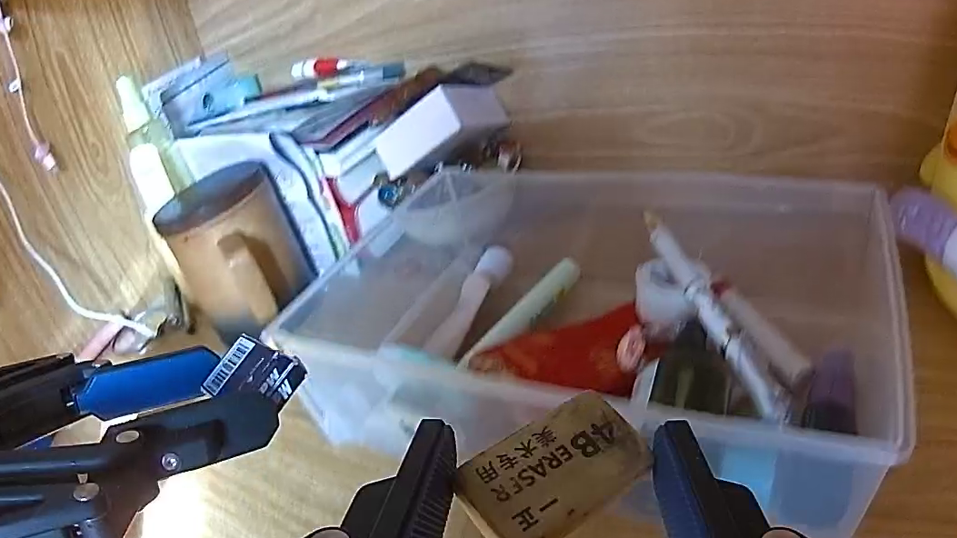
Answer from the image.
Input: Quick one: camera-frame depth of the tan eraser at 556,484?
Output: Approx. 114 millimeters.
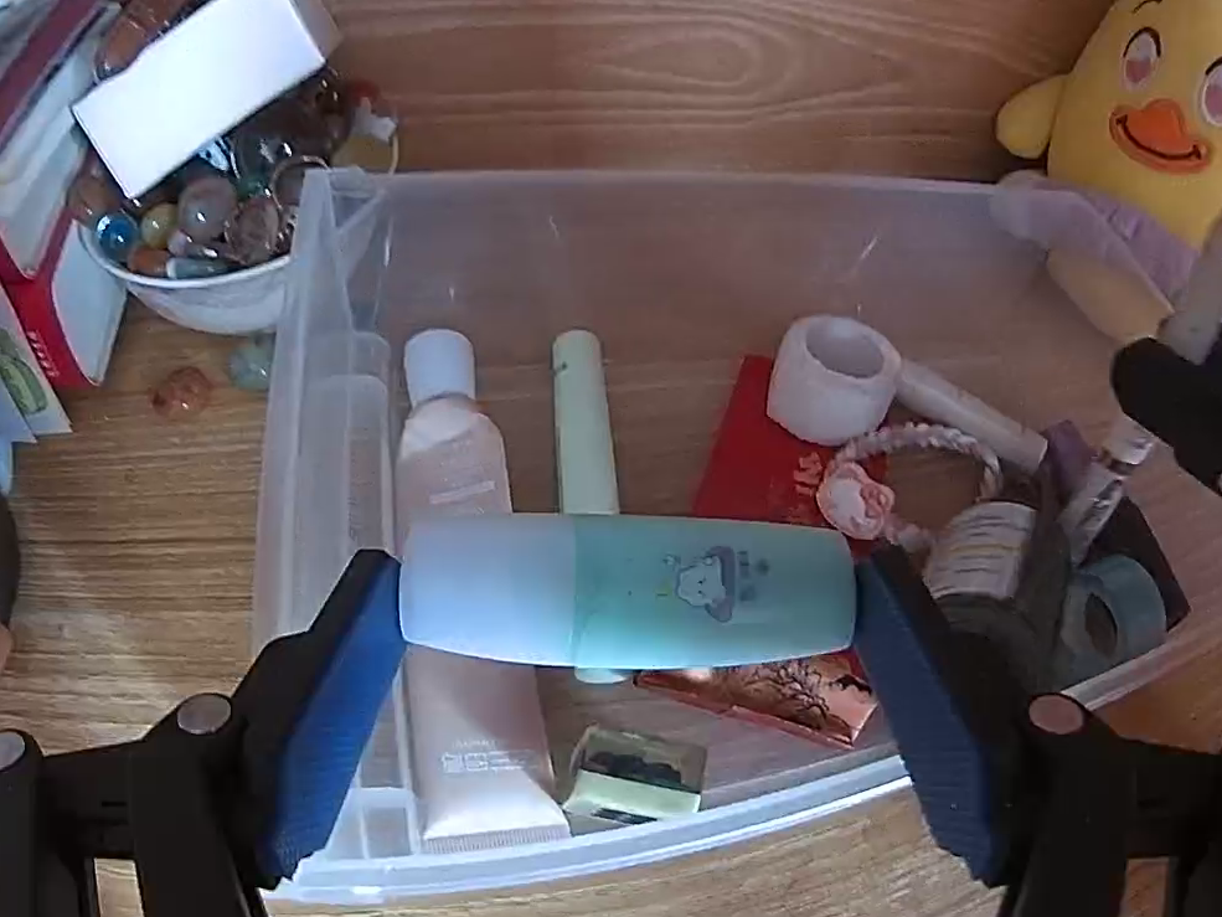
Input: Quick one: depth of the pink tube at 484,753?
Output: Approx. 155 millimeters.
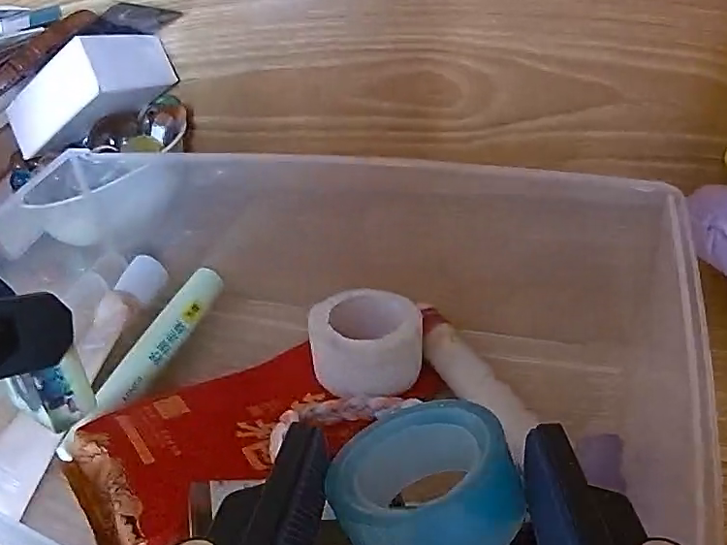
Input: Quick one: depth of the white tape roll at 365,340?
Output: Approx. 205 millimeters.
